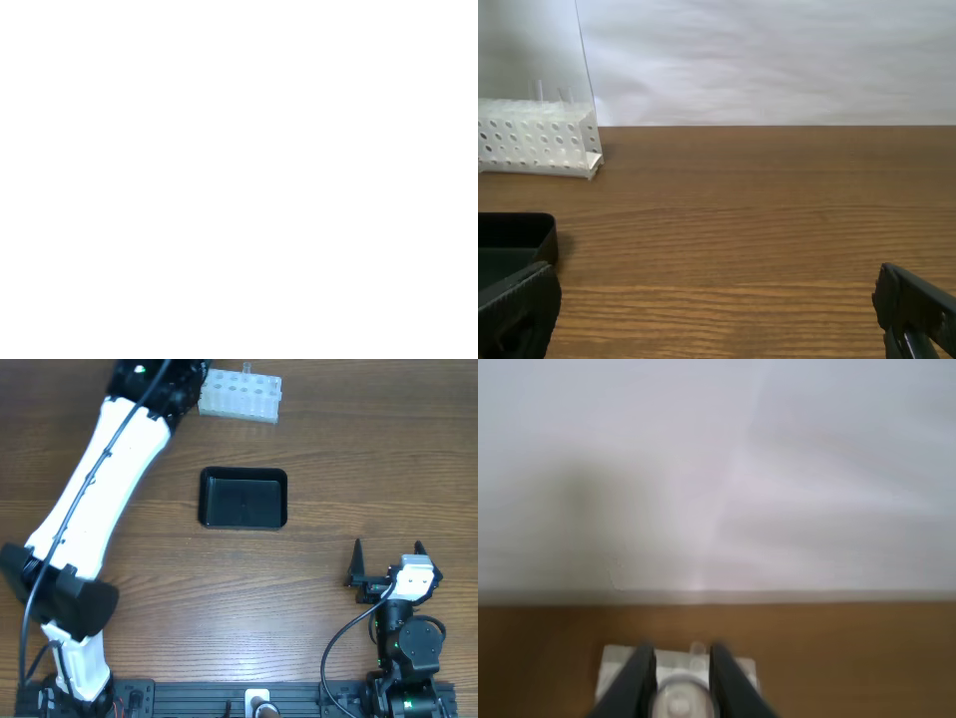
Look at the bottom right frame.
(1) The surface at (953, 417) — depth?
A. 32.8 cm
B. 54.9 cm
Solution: A
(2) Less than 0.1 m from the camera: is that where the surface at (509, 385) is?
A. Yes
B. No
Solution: B
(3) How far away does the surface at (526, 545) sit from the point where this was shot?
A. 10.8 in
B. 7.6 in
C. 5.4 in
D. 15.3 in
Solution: D
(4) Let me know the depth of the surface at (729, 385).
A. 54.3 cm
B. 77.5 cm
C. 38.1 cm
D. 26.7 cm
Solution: D
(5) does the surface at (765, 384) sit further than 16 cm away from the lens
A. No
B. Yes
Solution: B
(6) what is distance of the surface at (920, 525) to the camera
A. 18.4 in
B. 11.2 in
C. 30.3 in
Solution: A
